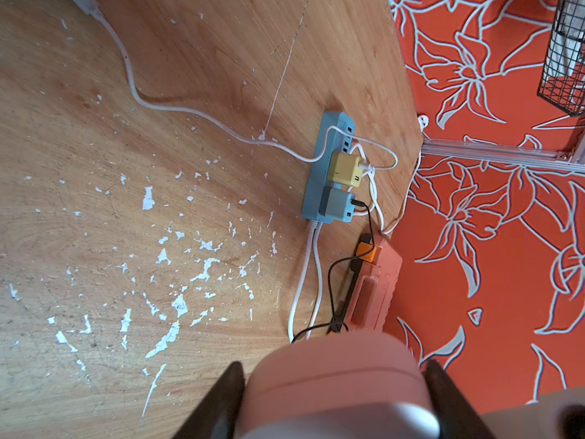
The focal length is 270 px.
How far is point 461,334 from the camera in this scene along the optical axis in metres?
0.660

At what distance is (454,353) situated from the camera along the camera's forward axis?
2.150 ft

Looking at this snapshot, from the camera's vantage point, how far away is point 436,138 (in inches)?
32.62

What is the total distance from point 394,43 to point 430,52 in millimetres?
110

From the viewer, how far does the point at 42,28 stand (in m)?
0.196

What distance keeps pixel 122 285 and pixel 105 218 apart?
5.8cm

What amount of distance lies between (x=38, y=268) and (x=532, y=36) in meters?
0.745

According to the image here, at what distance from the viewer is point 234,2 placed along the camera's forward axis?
0.280 metres

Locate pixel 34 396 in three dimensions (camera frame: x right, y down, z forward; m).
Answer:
(-0.189, 0.124, 0.236)

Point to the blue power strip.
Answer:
(323, 168)

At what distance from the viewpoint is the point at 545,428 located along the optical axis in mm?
125

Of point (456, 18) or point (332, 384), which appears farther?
point (456, 18)

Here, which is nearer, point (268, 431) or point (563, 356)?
point (268, 431)

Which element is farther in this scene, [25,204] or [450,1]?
[450,1]

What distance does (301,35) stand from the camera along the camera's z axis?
35.1 centimetres

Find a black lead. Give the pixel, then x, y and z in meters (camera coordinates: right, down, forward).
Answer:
(330, 280), at (0.080, 0.113, 0.541)

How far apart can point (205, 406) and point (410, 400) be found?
0.177ft

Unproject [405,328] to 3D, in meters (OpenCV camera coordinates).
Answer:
(0.324, 0.291, 0.742)

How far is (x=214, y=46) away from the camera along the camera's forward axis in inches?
10.87
